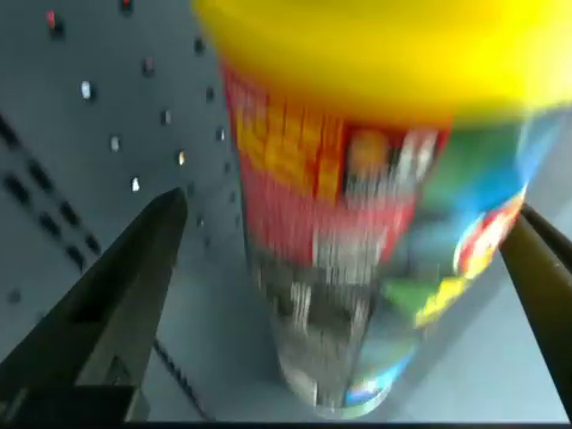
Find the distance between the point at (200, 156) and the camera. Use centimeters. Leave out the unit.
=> 23.5
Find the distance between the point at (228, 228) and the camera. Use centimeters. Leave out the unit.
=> 28.6
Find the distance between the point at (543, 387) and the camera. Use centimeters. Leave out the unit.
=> 21.4
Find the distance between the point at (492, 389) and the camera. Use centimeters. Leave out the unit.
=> 21.6
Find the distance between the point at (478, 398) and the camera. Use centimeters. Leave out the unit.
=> 21.4
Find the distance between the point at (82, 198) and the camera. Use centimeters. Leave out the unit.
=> 20.3
